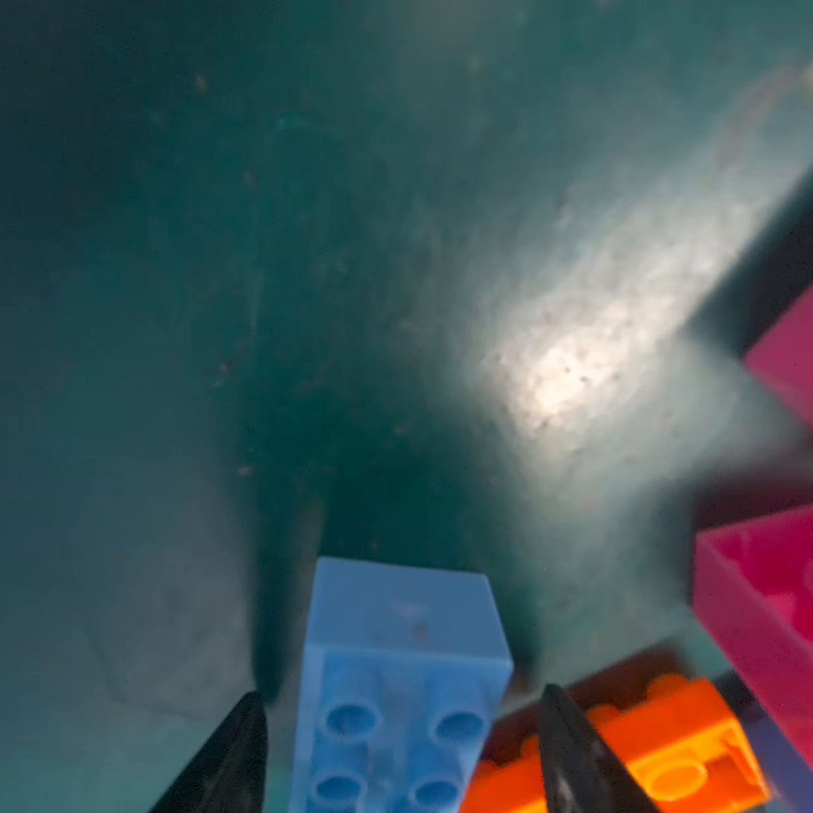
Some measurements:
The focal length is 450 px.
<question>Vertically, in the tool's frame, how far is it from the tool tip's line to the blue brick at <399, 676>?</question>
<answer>28 mm up</answer>
